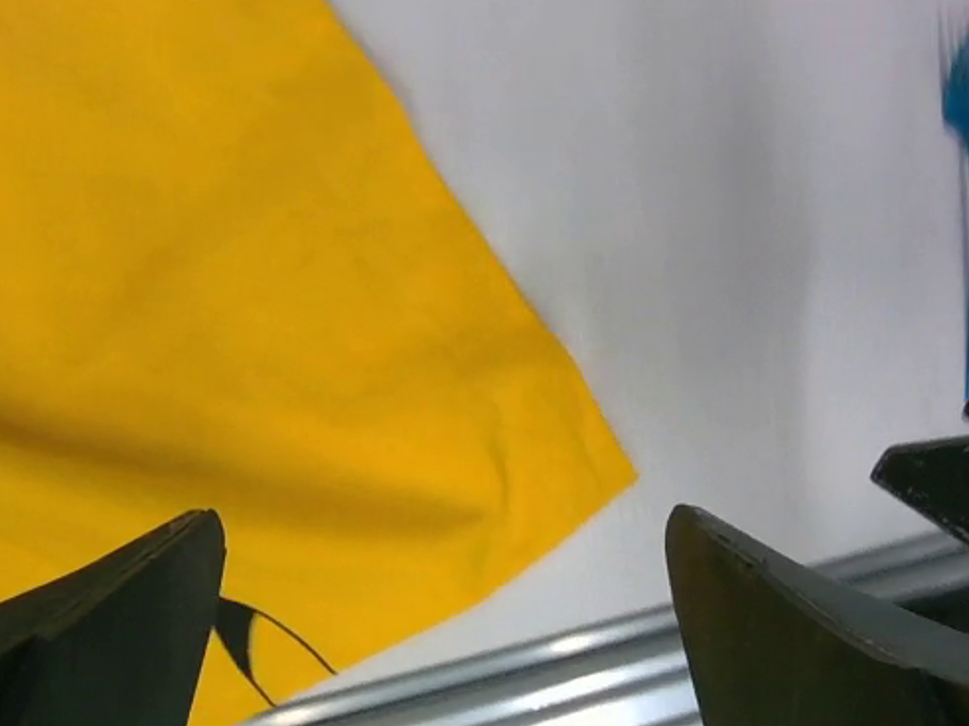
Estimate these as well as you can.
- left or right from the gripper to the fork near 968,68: right
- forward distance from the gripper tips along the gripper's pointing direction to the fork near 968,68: 309 millimetres
